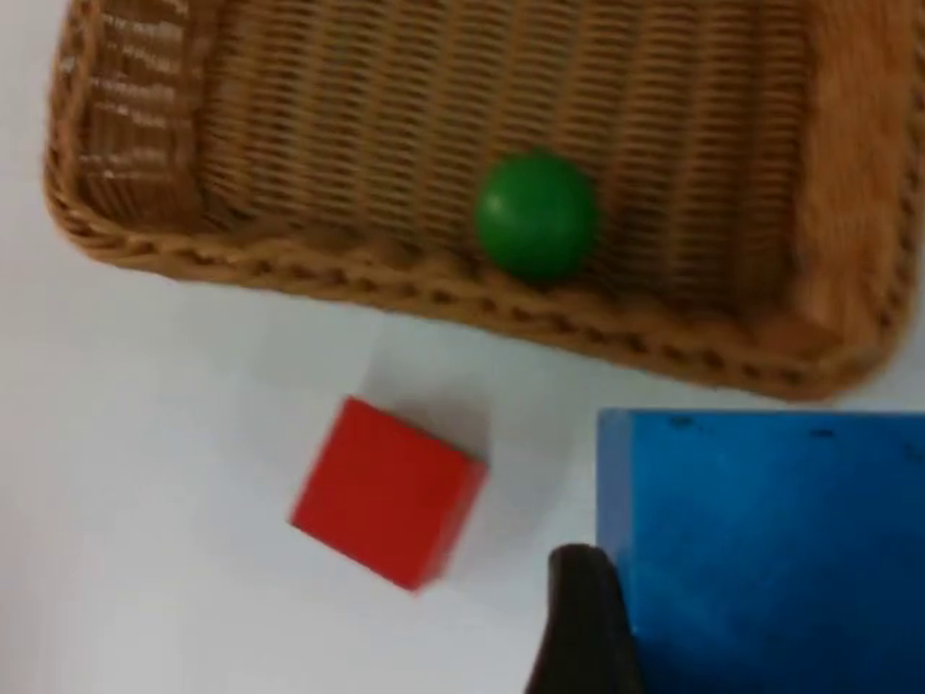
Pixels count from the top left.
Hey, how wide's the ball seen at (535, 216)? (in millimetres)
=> 42 millimetres.
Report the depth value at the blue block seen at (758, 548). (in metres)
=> 0.101 metres.
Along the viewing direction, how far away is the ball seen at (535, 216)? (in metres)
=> 0.297 metres.
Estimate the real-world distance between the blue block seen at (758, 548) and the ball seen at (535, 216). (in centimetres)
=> 20.9 centimetres.
